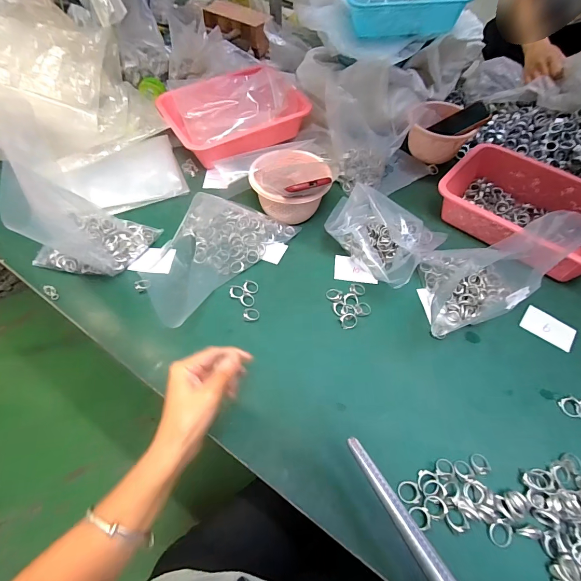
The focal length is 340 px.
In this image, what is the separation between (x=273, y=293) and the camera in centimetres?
57.1

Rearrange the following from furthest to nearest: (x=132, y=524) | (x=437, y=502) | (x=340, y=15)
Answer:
1. (x=340, y=15)
2. (x=437, y=502)
3. (x=132, y=524)

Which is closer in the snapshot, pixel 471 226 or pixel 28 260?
pixel 28 260

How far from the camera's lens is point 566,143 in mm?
734

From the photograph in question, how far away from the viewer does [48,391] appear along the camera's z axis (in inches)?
46.61

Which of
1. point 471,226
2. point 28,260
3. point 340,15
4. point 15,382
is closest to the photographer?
point 28,260

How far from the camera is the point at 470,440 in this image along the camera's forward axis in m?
0.45

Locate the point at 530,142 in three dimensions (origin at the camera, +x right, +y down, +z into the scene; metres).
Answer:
(0.543, -0.333, 0.775)

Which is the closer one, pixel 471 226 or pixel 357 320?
pixel 357 320

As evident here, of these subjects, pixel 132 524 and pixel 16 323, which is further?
pixel 16 323

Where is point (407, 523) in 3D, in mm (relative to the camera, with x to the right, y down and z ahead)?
(105, 210, 309)

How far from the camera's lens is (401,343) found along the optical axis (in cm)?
52.8

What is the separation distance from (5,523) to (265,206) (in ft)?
3.96

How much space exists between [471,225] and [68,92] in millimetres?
890

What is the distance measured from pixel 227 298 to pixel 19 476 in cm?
107.0

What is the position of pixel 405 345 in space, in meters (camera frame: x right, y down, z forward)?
(0.176, 0.084, 0.527)

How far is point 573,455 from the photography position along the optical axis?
43.8cm

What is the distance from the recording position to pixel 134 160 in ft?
2.38

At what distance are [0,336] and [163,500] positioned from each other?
1.29 m

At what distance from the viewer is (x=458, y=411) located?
18.71 inches

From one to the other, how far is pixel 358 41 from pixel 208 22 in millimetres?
556

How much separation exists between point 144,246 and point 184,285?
0.373ft

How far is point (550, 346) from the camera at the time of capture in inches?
21.18
